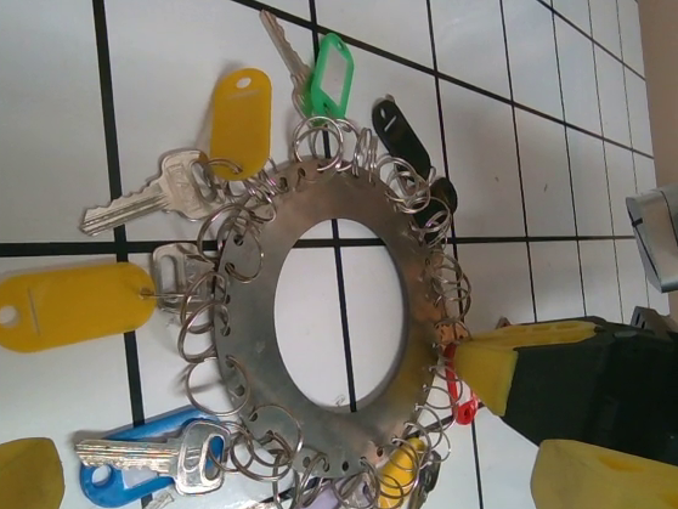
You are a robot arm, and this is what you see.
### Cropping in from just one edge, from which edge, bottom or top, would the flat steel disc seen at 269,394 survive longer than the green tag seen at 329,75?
top

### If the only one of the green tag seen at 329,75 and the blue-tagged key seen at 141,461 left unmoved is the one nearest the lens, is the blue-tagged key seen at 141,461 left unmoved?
yes

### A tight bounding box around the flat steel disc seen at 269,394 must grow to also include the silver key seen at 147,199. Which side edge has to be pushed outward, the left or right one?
left

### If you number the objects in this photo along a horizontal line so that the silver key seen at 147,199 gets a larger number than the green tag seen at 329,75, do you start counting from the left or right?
right

